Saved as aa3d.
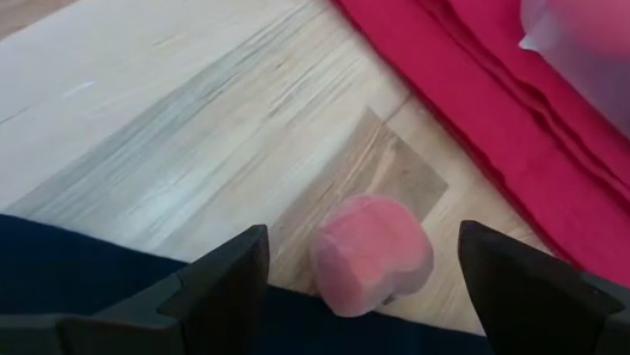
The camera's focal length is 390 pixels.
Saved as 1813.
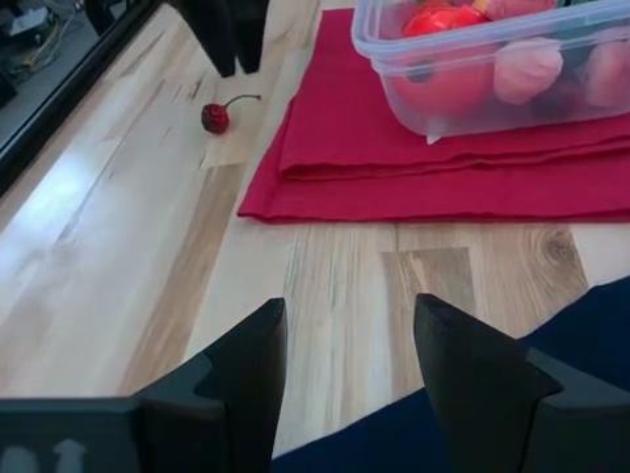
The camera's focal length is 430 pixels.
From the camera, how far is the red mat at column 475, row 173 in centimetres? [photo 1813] 22.2 centimeters
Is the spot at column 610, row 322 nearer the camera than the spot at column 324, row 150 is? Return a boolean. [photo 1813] true
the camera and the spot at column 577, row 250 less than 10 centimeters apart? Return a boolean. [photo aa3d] false
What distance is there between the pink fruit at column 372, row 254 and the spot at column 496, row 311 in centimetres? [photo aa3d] 3.2 centimeters
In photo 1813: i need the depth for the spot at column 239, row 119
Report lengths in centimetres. 32.8 centimeters
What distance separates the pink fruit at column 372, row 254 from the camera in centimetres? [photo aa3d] 10.3 centimeters
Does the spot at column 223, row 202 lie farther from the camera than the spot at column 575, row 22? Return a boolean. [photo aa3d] false
